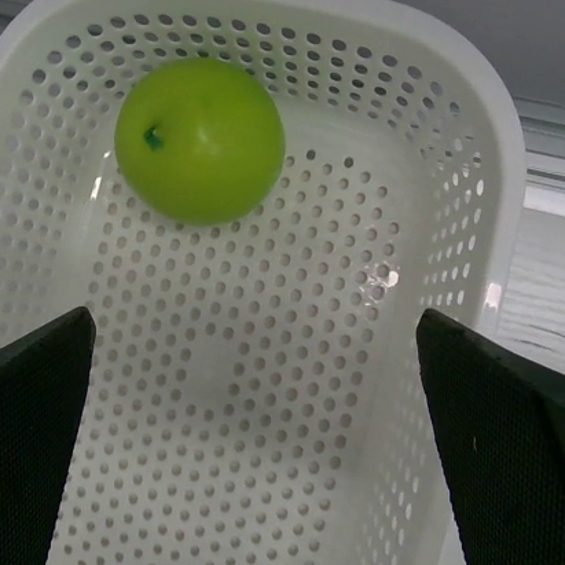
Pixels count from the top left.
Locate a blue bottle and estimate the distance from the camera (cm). I can't tell, because I don't see any blue bottle.
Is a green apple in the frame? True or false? True.
